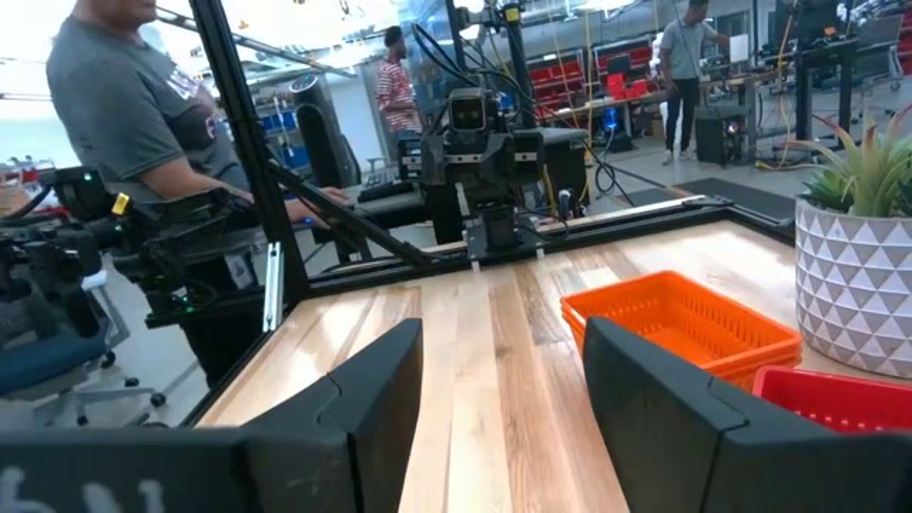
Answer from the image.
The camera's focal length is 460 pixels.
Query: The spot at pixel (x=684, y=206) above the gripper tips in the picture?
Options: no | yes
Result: yes
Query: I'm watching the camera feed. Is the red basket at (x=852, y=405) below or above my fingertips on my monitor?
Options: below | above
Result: below
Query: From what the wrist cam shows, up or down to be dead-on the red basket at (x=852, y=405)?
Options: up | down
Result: down
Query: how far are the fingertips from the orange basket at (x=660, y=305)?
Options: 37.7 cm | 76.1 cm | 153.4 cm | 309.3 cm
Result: 37.7 cm
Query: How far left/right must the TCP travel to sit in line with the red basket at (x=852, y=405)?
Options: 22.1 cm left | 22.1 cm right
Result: 22.1 cm right
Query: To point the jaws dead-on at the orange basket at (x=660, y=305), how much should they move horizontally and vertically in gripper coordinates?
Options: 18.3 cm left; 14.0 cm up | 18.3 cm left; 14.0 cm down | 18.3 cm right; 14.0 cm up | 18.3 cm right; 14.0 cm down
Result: 18.3 cm right; 14.0 cm down
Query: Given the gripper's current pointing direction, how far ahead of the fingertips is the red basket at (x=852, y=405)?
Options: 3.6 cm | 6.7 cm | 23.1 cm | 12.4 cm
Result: 12.4 cm
